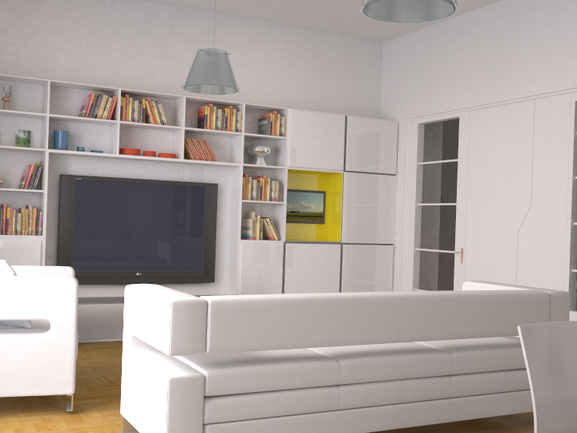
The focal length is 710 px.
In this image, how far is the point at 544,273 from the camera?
21.3 feet

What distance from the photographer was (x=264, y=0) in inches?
289

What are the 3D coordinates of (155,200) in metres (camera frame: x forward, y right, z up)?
(7.35, -1.38, 0.16)

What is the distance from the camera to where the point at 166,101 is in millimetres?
7478

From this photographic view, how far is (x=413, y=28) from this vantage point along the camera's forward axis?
26.9ft

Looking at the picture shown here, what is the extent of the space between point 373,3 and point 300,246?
4614mm

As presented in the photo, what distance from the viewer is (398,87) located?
28.1 ft

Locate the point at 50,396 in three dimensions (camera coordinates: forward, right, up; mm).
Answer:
(4750, -1601, -1208)

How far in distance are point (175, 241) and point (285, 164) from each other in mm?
1483

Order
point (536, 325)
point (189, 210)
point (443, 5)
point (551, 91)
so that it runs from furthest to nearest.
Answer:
point (189, 210) → point (551, 91) → point (443, 5) → point (536, 325)

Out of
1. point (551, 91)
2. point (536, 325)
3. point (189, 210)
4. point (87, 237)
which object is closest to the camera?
point (536, 325)

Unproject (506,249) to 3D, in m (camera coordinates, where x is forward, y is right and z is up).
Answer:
(6.92, 2.11, -0.32)

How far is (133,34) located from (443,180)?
14.0ft

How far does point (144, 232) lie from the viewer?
7299 millimetres

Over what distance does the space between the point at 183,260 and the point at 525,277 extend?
344 cm

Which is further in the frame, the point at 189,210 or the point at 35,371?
the point at 189,210

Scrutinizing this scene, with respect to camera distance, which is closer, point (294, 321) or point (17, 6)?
point (294, 321)

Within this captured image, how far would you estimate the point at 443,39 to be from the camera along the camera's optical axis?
7857 millimetres

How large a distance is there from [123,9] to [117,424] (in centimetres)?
468

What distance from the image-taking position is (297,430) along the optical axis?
11.7ft

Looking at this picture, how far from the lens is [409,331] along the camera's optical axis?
3.87 metres

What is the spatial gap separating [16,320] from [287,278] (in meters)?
3.80

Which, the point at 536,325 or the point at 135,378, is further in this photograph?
the point at 135,378
